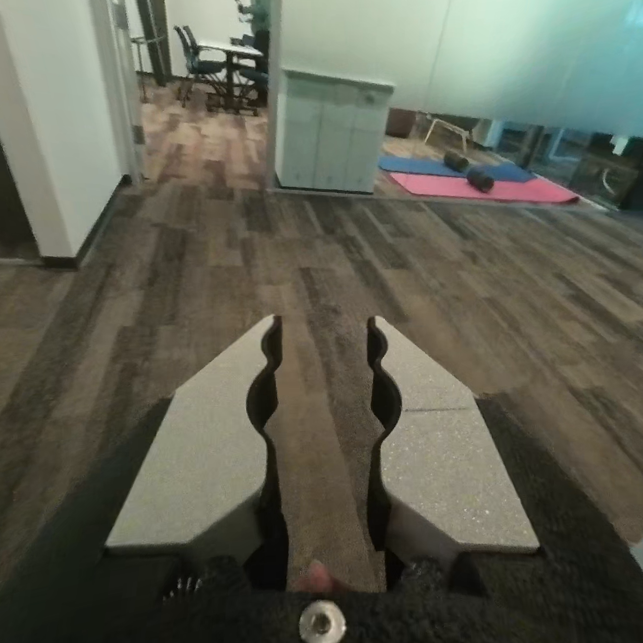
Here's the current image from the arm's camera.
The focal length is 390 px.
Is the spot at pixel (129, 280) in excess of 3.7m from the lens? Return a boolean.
False

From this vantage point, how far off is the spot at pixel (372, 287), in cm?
~212cm.

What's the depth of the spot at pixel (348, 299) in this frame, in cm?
~199cm.

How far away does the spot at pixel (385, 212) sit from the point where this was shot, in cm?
~315cm.

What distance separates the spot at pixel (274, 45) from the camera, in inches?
~105in.

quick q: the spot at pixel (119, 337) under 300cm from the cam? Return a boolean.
True

